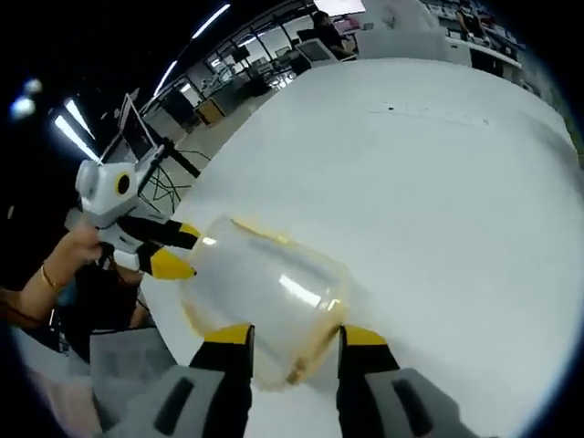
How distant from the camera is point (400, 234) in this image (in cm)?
18.2

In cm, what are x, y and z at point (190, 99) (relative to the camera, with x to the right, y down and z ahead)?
(-266.4, -342.4, 352.6)

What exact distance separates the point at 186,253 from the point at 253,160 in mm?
238

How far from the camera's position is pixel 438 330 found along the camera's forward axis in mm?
120

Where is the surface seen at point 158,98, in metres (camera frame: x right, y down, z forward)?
(-3.512, -3.496, 3.092)

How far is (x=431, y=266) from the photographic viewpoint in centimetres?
15.2

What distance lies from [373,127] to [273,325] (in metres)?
0.342

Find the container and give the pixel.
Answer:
(265, 291)

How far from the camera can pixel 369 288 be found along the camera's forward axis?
0.173 meters

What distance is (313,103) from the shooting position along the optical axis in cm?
42.1

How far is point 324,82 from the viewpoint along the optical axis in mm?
492

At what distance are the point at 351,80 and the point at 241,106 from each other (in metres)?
3.749

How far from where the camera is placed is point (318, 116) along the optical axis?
0.374 m

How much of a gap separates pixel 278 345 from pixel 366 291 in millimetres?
107

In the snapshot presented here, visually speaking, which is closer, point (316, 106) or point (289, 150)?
point (289, 150)

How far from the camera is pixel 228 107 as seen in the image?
3.522m

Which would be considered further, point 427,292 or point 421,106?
point 421,106
